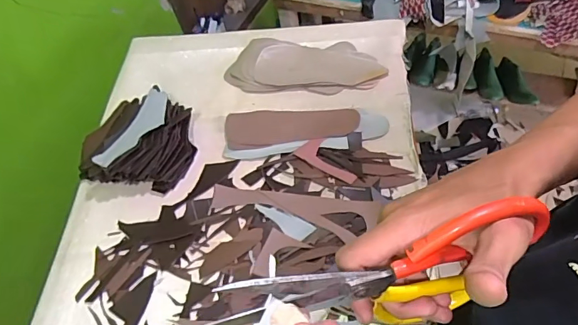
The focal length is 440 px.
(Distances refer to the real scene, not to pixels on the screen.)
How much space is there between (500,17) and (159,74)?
0.829 metres

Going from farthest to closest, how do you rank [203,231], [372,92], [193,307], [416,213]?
[372,92] → [203,231] → [193,307] → [416,213]

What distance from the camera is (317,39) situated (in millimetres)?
935

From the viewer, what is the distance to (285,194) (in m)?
0.744

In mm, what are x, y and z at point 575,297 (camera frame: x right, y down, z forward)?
(185, 88, 263)

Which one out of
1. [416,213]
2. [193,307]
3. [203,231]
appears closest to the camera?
[416,213]

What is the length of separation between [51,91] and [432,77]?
1.073 meters

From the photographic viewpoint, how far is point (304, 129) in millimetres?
807

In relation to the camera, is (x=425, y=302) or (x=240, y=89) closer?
(x=425, y=302)

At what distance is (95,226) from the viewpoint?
2.522ft

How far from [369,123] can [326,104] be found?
0.310 feet

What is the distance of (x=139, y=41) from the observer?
101.5 cm

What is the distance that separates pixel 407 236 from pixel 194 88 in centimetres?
73.1

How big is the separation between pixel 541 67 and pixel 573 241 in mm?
1367

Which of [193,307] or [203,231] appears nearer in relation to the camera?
[193,307]

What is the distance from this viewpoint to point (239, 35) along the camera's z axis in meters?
0.982

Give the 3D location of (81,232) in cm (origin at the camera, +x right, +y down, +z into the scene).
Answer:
(-33.2, 11.2, 76.7)

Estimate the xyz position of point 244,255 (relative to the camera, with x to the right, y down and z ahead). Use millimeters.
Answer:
(-65, 143, 694)

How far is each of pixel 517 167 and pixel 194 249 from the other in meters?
0.545

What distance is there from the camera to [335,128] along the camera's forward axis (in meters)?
0.802

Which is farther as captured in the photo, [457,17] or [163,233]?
[457,17]

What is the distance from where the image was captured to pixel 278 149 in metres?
0.796

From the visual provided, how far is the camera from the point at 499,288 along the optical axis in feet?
0.641
